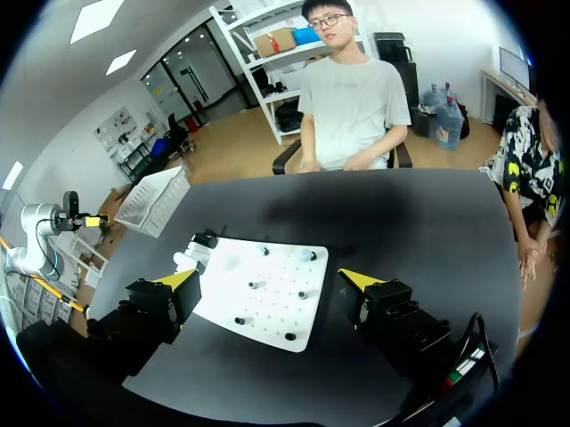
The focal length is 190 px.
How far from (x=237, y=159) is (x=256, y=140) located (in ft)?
1.298

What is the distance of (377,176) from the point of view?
330 mm

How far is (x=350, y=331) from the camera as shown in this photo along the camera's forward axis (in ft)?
0.606

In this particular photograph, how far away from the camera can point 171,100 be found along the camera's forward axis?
11.705 feet

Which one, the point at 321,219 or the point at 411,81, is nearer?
the point at 321,219

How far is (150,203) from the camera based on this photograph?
0.670m

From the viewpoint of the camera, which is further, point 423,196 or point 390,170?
point 390,170

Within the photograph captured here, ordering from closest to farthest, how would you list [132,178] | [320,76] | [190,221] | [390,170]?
[390,170], [190,221], [320,76], [132,178]

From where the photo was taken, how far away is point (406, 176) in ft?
0.984

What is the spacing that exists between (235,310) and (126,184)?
4252 mm

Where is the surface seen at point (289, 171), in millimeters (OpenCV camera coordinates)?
(140, -340, 1740)

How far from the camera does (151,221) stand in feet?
1.511

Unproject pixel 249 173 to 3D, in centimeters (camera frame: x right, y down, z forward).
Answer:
(-25.9, -35.9, 192.5)

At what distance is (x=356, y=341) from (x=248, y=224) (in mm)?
289

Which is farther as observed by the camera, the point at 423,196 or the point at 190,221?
the point at 190,221

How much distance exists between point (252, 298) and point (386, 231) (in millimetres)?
230

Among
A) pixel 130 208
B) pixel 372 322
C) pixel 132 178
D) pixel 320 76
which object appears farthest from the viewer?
pixel 132 178

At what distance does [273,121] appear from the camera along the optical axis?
1908 mm

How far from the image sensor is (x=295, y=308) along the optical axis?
0.228 m

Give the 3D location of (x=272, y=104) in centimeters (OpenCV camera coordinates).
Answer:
(-3.1, -115.2, 188.4)

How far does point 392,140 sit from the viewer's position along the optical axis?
0.561 meters

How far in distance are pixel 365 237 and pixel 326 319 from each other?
0.136 metres

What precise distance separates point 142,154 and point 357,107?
170.73 inches
